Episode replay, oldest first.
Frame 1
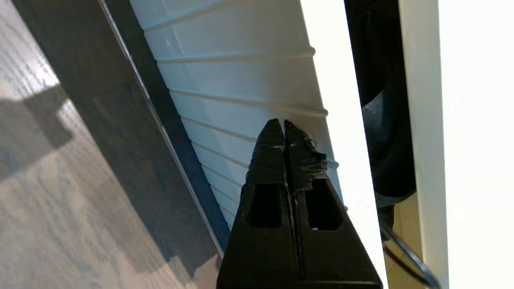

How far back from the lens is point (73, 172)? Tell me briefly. Somewhere near 0.440 m.
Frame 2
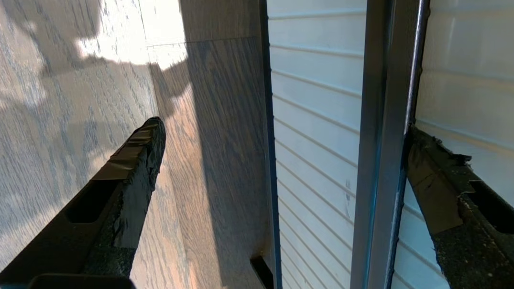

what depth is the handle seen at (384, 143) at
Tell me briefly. That's 0.136 m.
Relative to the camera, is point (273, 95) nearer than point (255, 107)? Yes
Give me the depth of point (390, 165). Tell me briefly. Maybe 0.135 m.
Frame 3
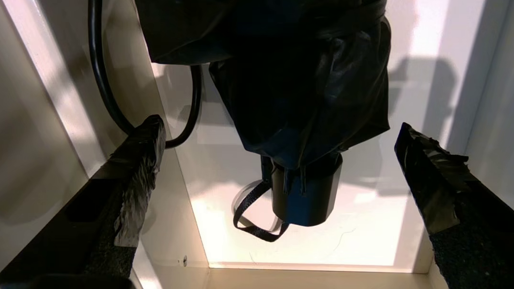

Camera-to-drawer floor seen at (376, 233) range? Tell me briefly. Estimated at 0.227 m.
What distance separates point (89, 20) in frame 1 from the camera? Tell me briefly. 0.422 m, roughly.
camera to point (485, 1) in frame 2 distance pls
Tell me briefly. Maybe 0.103 m.
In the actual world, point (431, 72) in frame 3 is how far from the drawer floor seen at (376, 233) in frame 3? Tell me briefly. 0.122 m
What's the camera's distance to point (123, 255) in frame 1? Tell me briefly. 0.502 m.
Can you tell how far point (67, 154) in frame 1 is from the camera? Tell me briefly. 0.432 m from the camera.
